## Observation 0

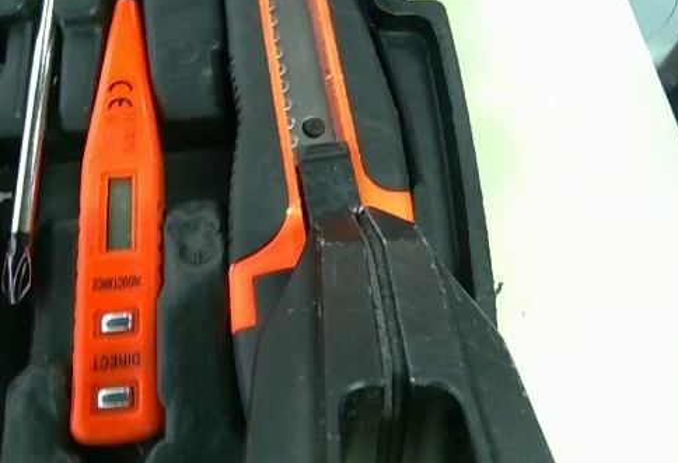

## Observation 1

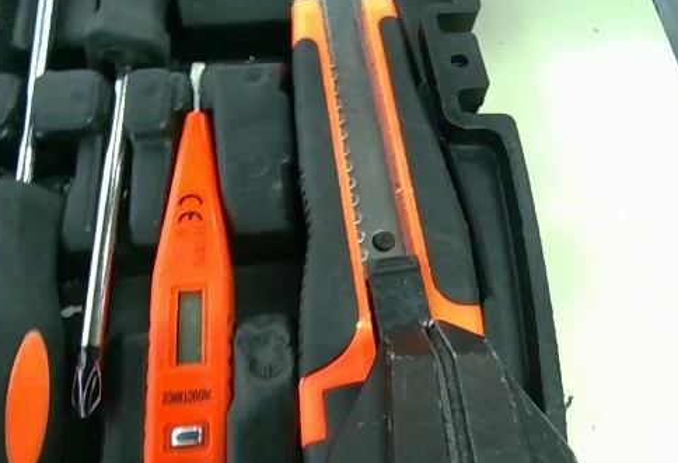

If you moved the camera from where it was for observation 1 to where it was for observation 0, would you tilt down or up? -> Down.
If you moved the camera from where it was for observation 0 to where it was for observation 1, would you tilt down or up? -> Up.
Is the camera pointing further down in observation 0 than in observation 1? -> Yes.
